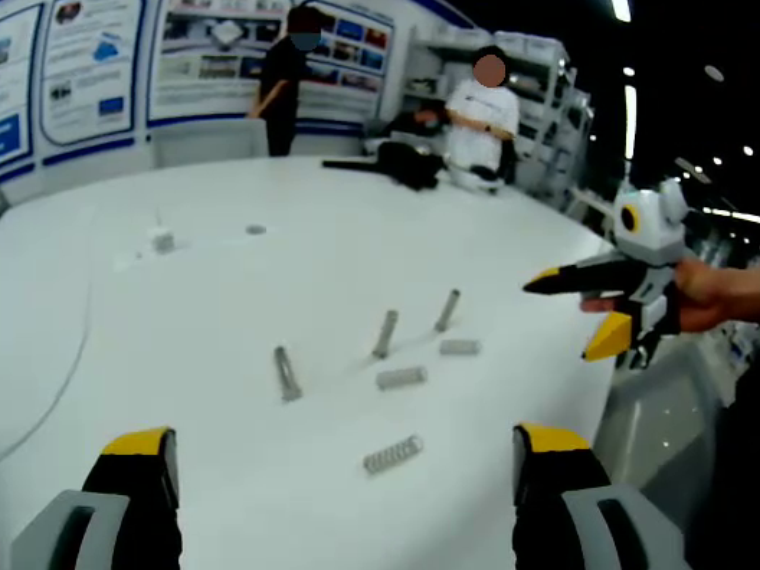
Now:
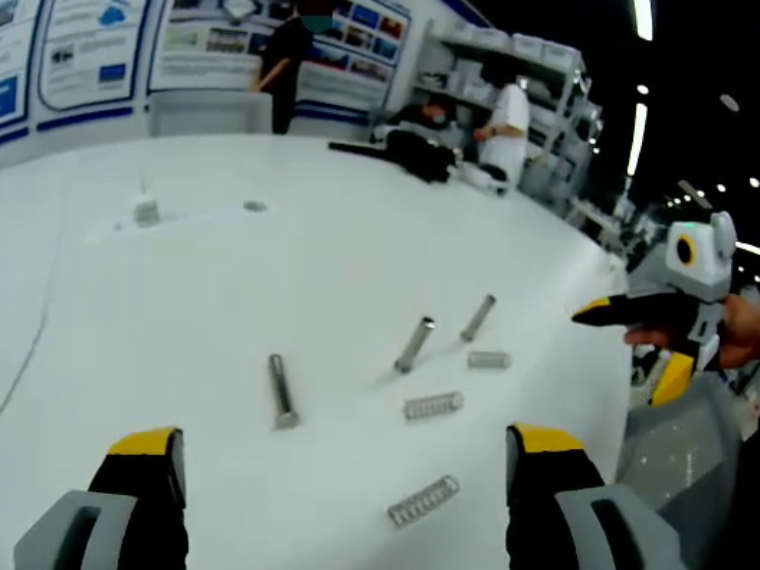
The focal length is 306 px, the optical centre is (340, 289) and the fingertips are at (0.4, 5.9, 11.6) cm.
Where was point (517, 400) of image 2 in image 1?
[485, 379]
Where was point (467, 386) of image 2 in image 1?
[439, 368]
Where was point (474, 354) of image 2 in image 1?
[445, 342]
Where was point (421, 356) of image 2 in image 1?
[394, 344]
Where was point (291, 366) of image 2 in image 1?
[293, 354]
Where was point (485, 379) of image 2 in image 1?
[457, 363]
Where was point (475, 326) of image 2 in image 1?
[446, 317]
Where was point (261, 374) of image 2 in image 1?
[268, 363]
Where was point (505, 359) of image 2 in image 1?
[476, 345]
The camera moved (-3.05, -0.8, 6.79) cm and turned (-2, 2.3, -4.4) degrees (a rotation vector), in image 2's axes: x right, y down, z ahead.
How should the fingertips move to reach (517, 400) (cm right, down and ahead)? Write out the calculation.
Same point in image 1: (485, 379)
Lens distortion: too large to triangulate
Estimated depth ≈ 25.8 cm
Right of the camera ≈ 17.9 cm
Down from the camera ≈ 11.3 cm
Offset = (right, down, depth) − fingertips = (17.9, 11.3, 25.8) − (0.4, 5.9, 11.6) = (17.5, 5.4, 14.2) cm
Would closing now pinch that exact spot? no
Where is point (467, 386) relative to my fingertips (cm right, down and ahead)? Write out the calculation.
Same point in image 1: (439, 368)
Lens distortion: too large to triangulate
Estimated depth ≈ 26.3 cm
Right of the camera ≈ 12.0 cm
Down from the camera ≈ 9.3 cm
Offset = (right, down, depth) − fingertips = (12.0, 9.3, 26.3) − (0.4, 5.9, 11.6) = (11.6, 3.4, 14.7) cm
Would closing now pinch that exact spot? no
